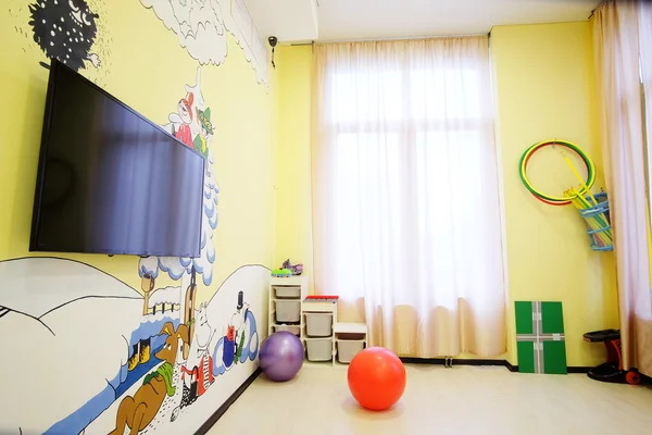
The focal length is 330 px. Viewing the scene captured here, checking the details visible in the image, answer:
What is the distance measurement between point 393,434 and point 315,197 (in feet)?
7.07

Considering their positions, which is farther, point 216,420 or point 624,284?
point 624,284

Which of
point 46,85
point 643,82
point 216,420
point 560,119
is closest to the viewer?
point 46,85

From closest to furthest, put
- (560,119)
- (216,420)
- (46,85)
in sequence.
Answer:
(46,85) → (216,420) → (560,119)

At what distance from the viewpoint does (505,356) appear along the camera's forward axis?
3158 mm

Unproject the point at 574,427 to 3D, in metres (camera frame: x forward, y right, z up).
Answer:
(2.00, 1.51, -1.28)

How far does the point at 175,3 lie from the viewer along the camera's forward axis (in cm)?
172

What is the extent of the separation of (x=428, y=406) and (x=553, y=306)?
1654 mm

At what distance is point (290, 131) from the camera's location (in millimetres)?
3615

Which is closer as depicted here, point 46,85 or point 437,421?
point 46,85

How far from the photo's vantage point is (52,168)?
0.94 m

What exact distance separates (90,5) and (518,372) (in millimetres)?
3828

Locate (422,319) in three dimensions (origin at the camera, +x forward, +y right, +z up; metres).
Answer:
(3.16, 0.92, -0.97)

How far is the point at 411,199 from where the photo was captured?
3305mm

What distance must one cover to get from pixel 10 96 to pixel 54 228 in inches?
14.7

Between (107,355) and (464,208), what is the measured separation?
3.07 m

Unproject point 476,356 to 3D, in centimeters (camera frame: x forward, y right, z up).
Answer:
(318, 145, -134)

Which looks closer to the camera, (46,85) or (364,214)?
(46,85)

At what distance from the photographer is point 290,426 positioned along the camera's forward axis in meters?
2.02

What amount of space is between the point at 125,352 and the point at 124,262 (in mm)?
362

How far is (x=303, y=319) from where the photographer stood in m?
3.14

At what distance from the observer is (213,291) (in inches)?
82.0

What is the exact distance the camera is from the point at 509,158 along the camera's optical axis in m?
3.24
